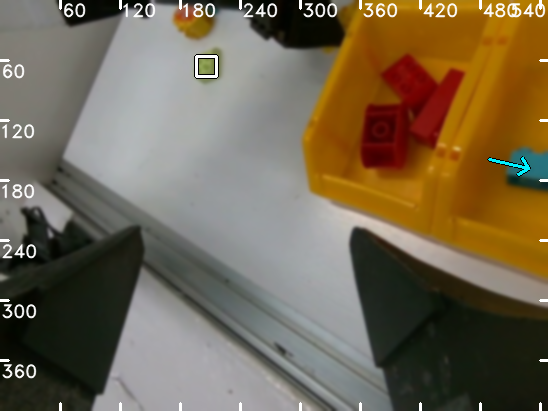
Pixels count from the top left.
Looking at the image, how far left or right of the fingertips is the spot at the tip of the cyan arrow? right by 7.9 in
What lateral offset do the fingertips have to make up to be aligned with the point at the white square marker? left by 2.9 in
